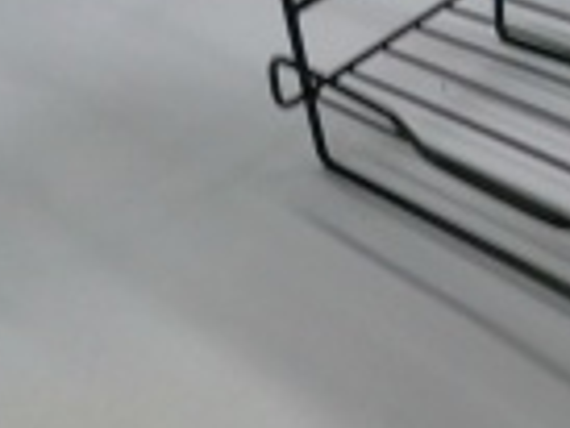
So how far away from us is the spot at 505,367 in this picture in cm? Just the number. Answer: 25.8
In this picture, how far from the camera is the spot at 2,114 in cm? Just the number. Answer: 42.1
does the camera sit more than 20 cm from the spot at 193,56 Answer: Yep
Any idea how far the spot at 97,276 is from the spot at 193,56 in cm? Just the number. Answer: 14.4
How far off is the spot at 542,346 from the spot at 2,114 in cm? Just the number. Answer: 27.1
Determine whether the spot at 438,76 is positioned at a distance of less than 20 cm from the camera. Answer: Nope
